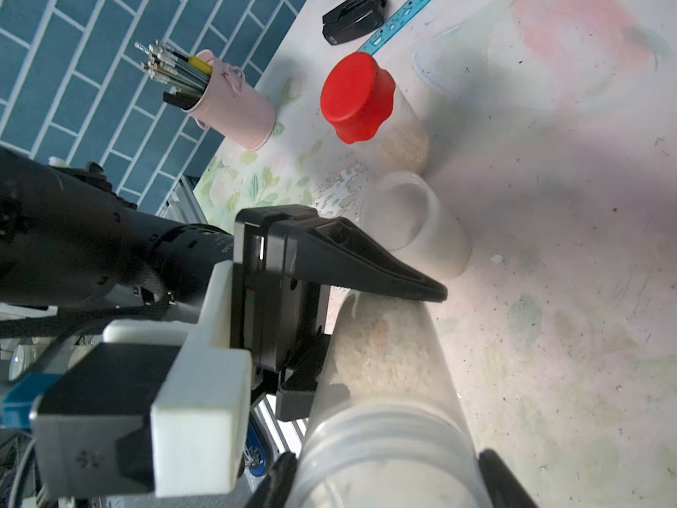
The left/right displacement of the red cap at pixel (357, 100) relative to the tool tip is 23 mm left.
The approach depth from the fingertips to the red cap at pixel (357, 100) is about 260 mm.
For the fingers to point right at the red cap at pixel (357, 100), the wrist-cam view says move up.
